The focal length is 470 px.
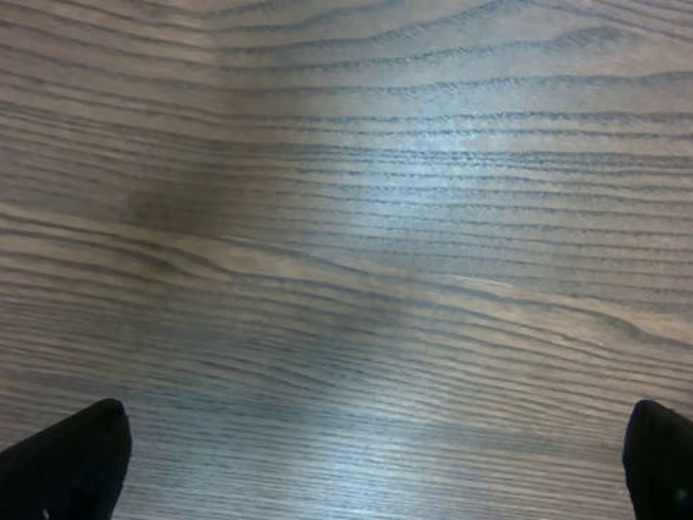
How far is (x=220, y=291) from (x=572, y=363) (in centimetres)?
17.1

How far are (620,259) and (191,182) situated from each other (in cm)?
19.9

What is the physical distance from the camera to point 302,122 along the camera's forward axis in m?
0.198

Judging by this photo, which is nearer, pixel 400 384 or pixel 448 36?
pixel 448 36

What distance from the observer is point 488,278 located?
0.214 meters

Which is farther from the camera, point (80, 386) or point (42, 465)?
point (80, 386)

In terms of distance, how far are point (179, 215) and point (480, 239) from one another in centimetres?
13.2

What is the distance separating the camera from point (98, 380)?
21.3 cm

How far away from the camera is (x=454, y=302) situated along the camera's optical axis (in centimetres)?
21.5

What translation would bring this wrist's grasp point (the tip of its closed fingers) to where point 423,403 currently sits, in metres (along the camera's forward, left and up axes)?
(0.128, -0.033, -0.035)

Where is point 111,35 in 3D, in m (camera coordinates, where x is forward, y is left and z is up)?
(0.189, 0.092, 0.089)

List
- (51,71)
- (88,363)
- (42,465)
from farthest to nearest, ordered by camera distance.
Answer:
(88,363)
(51,71)
(42,465)

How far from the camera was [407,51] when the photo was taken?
0.195 metres

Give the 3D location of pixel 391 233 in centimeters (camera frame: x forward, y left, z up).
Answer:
(20.8, -2.0, 1.2)

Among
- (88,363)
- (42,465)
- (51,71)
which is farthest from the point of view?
(88,363)

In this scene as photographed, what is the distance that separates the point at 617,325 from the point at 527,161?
94 mm

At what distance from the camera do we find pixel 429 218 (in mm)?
208

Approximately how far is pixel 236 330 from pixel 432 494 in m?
0.129

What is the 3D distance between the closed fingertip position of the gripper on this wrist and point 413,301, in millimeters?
123

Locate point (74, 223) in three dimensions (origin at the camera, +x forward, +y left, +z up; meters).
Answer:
(0.201, 0.113, 0.015)

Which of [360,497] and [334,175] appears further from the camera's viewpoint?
[360,497]

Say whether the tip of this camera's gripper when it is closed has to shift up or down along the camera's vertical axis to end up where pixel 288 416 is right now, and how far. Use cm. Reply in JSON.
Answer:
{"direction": "down", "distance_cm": 3.9}

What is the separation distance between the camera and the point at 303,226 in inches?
8.09

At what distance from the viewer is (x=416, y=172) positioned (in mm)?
204

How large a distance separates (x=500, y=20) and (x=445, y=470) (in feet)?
0.689

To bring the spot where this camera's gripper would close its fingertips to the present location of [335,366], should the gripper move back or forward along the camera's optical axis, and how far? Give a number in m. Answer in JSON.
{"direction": "forward", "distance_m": 0.123}

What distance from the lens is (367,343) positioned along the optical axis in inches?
8.52
